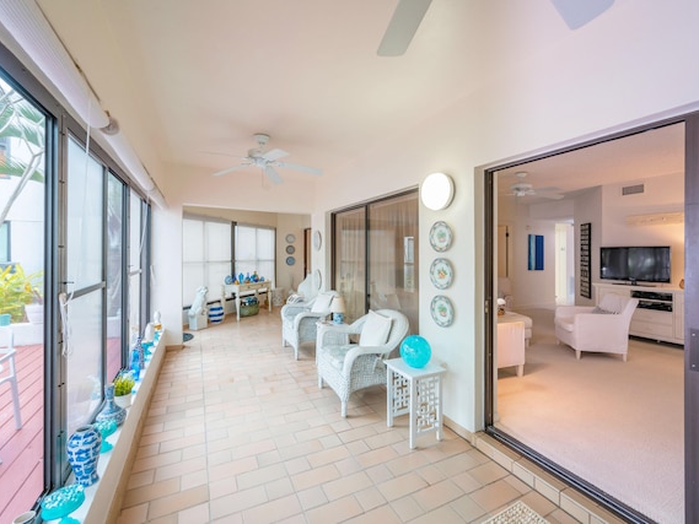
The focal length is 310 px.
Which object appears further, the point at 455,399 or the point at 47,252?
the point at 455,399

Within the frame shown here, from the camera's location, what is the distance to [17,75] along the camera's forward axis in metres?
1.08

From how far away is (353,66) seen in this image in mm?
2111

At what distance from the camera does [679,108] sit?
1.38 m

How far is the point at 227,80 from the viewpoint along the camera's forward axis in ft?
7.50

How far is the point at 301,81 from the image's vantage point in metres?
2.30

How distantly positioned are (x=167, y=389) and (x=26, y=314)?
2.38 metres

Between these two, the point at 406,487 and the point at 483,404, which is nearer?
the point at 406,487

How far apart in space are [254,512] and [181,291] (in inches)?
141

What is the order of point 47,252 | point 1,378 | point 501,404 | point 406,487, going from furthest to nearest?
point 501,404 → point 406,487 → point 47,252 → point 1,378

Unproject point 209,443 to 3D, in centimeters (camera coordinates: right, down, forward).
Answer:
(-106, 138, 235)

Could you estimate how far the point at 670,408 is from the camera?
2.77 metres

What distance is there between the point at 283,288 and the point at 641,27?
7.75m

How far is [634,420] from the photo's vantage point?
2.59 metres

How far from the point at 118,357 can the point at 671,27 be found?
4177 mm

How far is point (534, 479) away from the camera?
1.92 meters

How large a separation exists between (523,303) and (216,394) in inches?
277

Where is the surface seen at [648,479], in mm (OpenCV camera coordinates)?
(1809, 1319, 1898)

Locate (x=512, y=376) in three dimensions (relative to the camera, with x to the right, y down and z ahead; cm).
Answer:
(184, 129, 352)

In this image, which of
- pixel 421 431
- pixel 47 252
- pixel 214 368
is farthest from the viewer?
pixel 214 368

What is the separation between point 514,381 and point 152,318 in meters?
4.65

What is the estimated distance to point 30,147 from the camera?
1.24 metres
